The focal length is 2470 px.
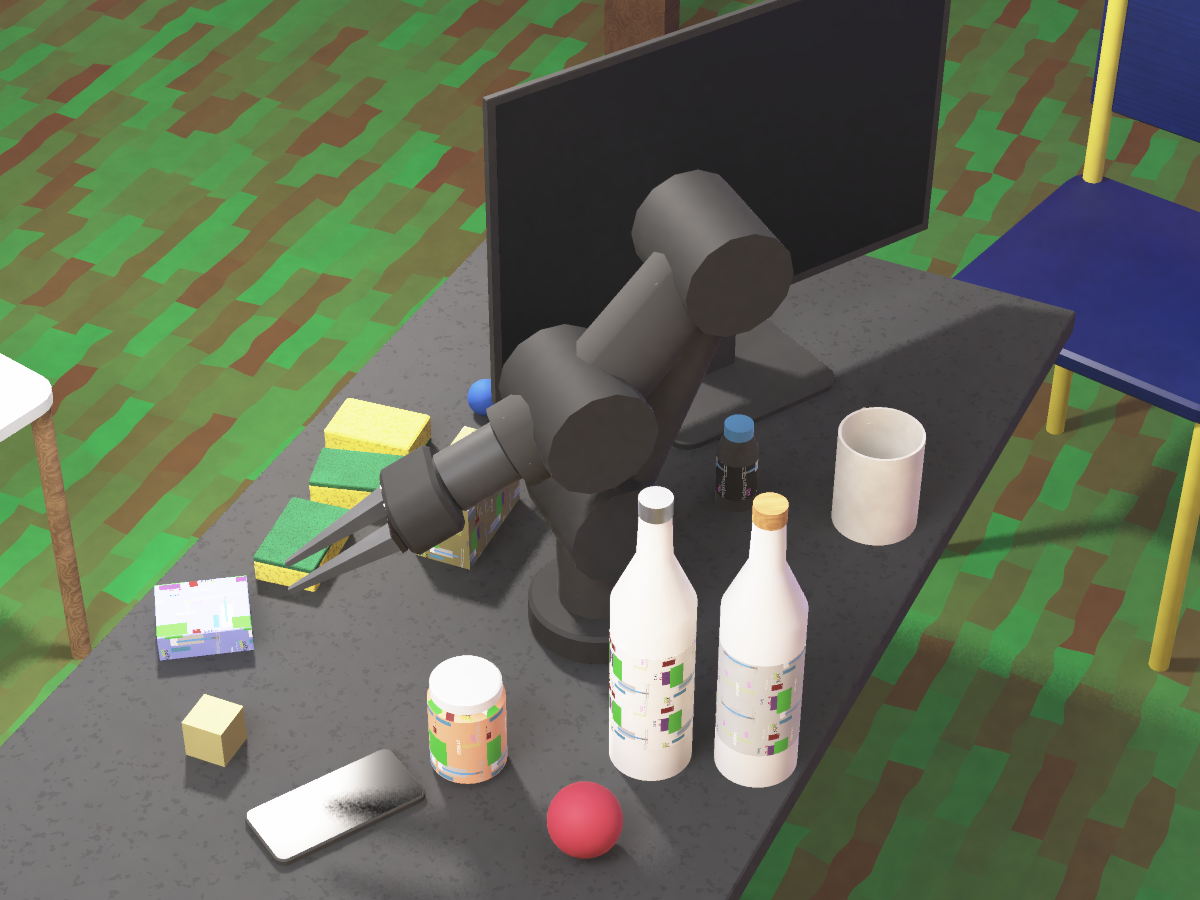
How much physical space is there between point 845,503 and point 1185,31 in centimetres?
120.3

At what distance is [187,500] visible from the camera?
146.25 inches

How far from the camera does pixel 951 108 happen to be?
181.98 inches

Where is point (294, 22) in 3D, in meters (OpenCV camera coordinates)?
(-0.602, -0.843, 4.873)

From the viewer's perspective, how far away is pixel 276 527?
2.465 m

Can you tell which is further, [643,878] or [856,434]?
[856,434]

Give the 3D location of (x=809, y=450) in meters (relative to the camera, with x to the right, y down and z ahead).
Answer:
(0.221, 0.001, 2.614)

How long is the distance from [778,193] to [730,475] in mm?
315

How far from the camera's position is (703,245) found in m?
2.127

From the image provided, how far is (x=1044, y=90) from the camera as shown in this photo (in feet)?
15.340

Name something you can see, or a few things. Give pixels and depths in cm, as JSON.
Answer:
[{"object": "bottle", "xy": [761, 658], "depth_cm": 213.1}, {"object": "phone", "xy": [334, 807], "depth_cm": 219.8}]

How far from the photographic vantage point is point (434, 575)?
2455 mm

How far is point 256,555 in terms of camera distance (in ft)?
7.978

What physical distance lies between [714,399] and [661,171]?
0.299 m

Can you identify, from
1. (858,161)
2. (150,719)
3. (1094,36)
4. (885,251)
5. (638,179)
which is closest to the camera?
(150,719)

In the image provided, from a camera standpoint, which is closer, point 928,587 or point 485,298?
point 485,298

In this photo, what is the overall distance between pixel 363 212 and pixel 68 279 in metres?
0.526

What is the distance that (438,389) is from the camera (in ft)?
8.843
